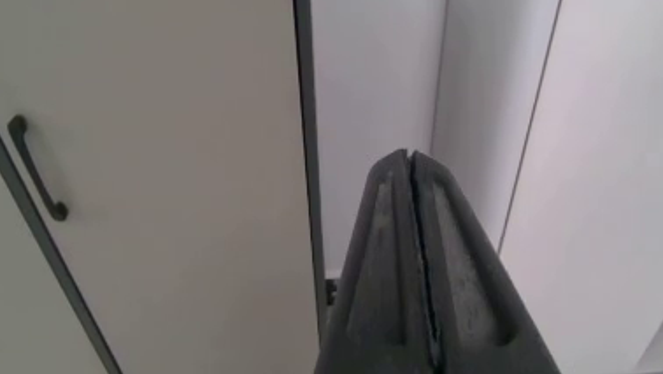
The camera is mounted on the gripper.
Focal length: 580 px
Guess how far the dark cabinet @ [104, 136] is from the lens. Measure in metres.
0.44
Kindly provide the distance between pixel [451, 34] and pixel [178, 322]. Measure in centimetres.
43
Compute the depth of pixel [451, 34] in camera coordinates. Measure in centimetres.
63
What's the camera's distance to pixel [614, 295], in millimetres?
642
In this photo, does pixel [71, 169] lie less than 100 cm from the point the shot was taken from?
Yep.
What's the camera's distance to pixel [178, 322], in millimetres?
601
